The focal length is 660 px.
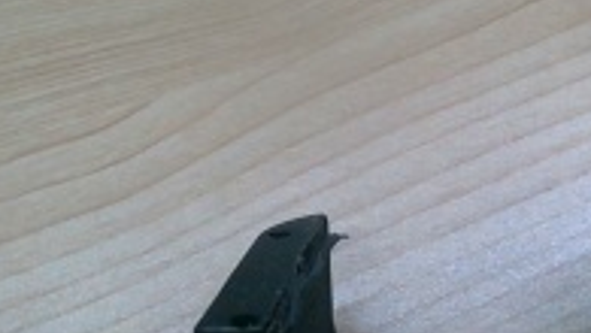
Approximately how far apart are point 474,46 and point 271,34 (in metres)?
0.046

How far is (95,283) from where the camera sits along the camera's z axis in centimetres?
12.4

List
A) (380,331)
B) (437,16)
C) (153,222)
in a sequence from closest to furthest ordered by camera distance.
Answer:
(380,331) < (153,222) < (437,16)

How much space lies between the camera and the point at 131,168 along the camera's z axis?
138 mm

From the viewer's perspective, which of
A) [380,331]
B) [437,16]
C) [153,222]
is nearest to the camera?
[380,331]

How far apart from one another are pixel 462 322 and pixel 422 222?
0.021m

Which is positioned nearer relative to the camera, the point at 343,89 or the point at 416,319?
the point at 416,319

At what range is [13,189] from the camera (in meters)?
0.140

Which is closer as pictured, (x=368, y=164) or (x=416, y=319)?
(x=416, y=319)

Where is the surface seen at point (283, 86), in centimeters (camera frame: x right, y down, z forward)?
(-0.2, -1.7, 14.5)

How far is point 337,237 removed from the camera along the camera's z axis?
0.120 meters

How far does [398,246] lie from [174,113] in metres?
0.057

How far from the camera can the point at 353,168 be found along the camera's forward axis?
0.130 meters

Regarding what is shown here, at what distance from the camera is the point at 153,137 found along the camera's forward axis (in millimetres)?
142

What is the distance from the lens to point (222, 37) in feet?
0.514

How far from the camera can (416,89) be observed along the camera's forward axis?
0.139 meters

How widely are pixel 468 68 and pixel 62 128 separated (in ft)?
0.281

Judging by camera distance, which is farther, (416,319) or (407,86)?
(407,86)

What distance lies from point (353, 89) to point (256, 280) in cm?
7.3

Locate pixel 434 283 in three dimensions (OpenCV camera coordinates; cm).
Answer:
(2.4, 2.0, 11.2)

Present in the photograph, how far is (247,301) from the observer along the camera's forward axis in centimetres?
7.3

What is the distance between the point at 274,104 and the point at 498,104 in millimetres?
47

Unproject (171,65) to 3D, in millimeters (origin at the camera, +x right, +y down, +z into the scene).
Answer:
(-26, -22, 154)
